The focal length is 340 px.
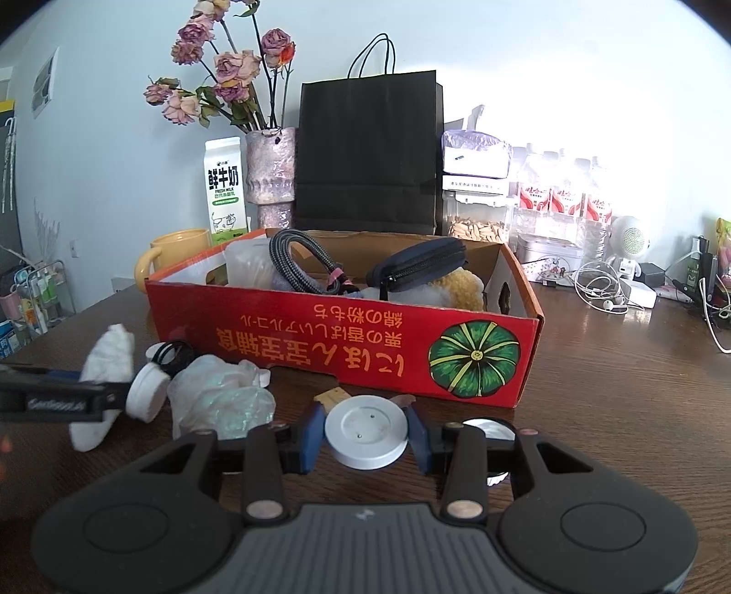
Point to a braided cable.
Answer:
[298,261]

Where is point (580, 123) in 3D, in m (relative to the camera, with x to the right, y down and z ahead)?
(0.395, -0.380, 0.446)

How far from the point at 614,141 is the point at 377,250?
516 millimetres

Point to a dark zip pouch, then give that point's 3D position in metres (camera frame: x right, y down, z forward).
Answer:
[415,264], at (0.035, -0.046, 0.236)

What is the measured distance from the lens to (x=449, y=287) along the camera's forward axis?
0.286 m

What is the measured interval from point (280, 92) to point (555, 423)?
74.4 centimetres

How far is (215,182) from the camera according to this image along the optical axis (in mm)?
552

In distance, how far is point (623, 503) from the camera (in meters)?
0.047

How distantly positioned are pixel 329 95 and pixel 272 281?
41.0 centimetres

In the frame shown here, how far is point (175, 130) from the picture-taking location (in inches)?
28.38

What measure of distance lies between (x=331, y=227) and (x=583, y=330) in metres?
0.441

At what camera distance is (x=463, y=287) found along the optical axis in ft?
0.947

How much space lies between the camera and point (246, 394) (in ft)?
0.551

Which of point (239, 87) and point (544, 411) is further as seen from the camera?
point (239, 87)

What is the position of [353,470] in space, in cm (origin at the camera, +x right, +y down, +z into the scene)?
(-0.7, 7.9, 17.9)

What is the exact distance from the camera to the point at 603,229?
0.482 meters

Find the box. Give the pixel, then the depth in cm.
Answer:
(342, 338), 23.0 cm

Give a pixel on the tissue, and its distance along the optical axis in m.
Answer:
(107, 357), 0.191 m

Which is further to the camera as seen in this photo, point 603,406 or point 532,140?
point 532,140

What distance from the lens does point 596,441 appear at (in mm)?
185

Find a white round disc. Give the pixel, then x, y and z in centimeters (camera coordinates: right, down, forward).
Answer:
(365, 432), at (0.0, 4.0, 12.9)

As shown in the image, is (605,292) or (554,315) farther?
(605,292)
